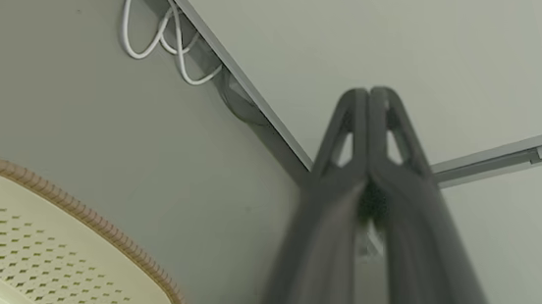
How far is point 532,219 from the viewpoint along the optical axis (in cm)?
94.4

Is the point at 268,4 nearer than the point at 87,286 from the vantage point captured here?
No

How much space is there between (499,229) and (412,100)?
0.408 metres

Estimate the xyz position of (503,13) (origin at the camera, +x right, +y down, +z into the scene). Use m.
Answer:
(0.343, -0.203, 0.646)

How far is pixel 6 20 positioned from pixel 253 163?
0.466 m

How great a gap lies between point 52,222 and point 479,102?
2.064ft

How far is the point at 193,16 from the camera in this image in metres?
0.792

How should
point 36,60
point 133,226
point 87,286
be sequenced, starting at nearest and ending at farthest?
point 87,286, point 36,60, point 133,226

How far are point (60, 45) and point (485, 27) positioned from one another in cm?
59.3

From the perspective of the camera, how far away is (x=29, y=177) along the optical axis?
431 millimetres

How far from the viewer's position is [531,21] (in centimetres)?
64.1

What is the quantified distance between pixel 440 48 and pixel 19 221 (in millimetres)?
575

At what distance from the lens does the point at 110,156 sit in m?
0.702

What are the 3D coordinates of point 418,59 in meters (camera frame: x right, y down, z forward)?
(0.237, -0.147, 0.742)

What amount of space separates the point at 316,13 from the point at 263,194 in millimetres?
374

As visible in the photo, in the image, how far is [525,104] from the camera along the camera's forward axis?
2.465ft

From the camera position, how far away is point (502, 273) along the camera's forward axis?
1094mm

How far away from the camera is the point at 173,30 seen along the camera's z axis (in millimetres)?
846

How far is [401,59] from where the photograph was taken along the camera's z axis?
75.1 centimetres

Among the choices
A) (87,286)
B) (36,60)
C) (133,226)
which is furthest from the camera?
(133,226)

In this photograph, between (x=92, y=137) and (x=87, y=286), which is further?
(x=92, y=137)

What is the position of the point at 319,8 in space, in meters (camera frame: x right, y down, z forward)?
(0.072, -0.220, 0.722)

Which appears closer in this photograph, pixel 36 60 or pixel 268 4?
pixel 36 60
